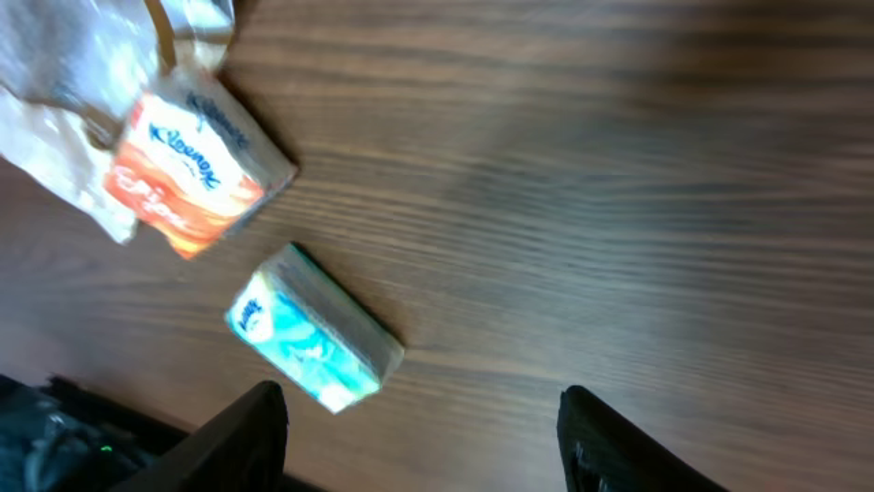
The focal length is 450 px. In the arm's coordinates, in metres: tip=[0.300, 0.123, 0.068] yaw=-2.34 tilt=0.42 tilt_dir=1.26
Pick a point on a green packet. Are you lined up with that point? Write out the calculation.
Green packet: at (292, 316)
Going straight down, the gripper lands at: (516, 227)
Offset right in the picture ≈ -0.084 m
Offset up in the picture ≈ -0.049 m
Picture right, in the arm's axes = (cos(yaw), sin(yaw)) = (cos(-2.34), sin(-2.34)) = (-0.696, -0.718)
Picture up, in the arm's axes = (-sin(yaw), cos(yaw)) = (0.718, -0.696)
Move = offset right × picture right + offset up × picture up = -0.084 × (-0.696, -0.718) + (-0.049) × (0.718, -0.696) = (0.023, 0.094) m
New position = tip + move = (0.300, 0.123) + (0.023, 0.094) = (0.323, 0.217) m
Length of the move = √(0.023² + 0.094²) = 0.097 m
Lined up (within 0.02 m)? 0.097 ≥ 0.02, so no
